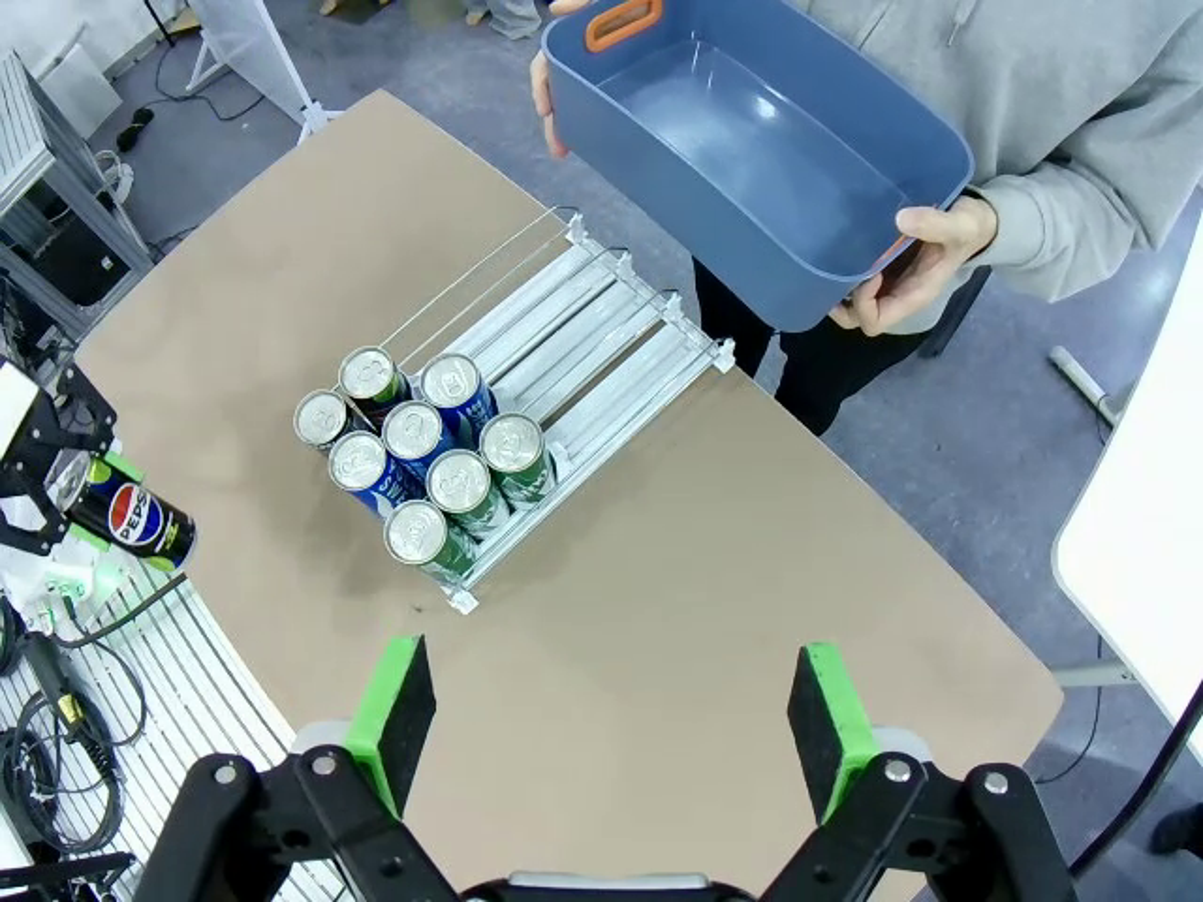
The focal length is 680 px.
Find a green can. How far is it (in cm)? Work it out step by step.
Position in the image: (515, 455)
Endpoints: (494, 473), (545, 445)
Span in pixels = √((545 - 494)² + (473 - 445)²) = 58 px
Actual span ≈ 4.6 cm
Distance = focal length × actual span / span in pixels = 680 × 4.6 / 58 = 53.9 cm
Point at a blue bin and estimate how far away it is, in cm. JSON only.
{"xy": [728, 113], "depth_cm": 51.0}
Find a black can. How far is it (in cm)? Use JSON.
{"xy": [106, 502], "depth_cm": 39.3}
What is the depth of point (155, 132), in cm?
200.3
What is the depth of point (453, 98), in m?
1.93
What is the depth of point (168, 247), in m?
1.82
